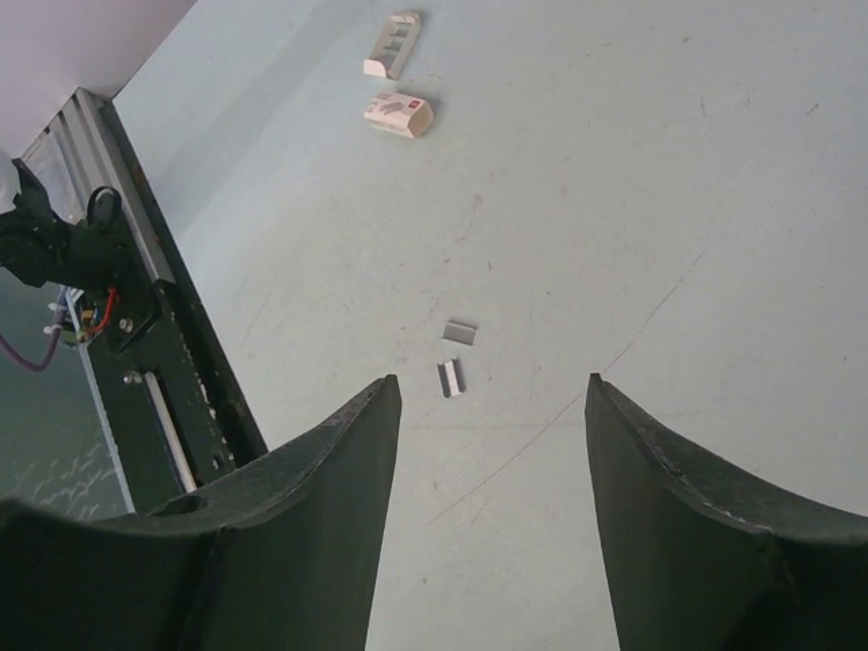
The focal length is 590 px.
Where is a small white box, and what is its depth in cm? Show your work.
Pixel: (398, 114)
Edge pixels: (369, 104), (431, 122)
Size in the image = √((431 − 369)² + (122 − 104)²) = 65 px
Real size ≈ 5.7 cm
Depth = focal length × real size ÷ size in the image = 590 × 5.7 ÷ 65 = 51.7 cm
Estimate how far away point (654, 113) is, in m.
0.41
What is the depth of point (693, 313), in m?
0.37
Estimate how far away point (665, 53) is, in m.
0.42
